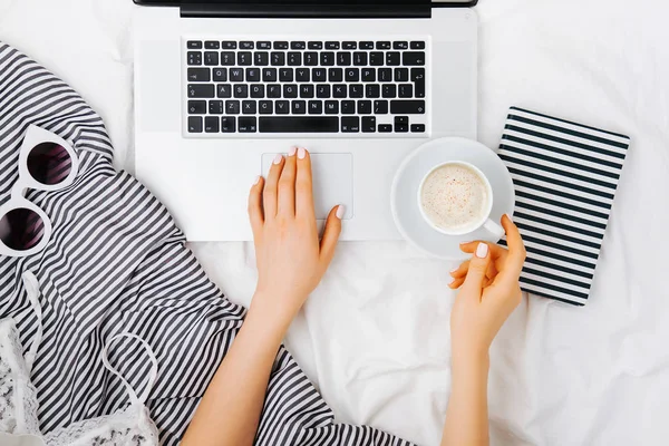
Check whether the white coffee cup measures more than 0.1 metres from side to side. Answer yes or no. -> no
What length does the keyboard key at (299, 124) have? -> Approximately 0.090 metres.
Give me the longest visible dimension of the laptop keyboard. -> I make the laptop keyboard about 0.274 metres.
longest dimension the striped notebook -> Looks like 0.215 metres.
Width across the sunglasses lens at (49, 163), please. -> Best guess: 0.052 metres.
